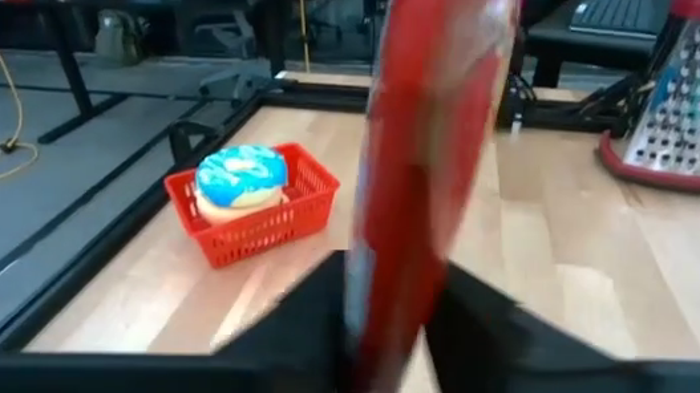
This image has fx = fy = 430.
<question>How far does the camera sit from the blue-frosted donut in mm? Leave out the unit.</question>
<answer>385</answer>
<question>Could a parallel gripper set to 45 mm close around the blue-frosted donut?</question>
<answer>Nope</answer>
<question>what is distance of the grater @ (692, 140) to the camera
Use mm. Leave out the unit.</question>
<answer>476</answer>
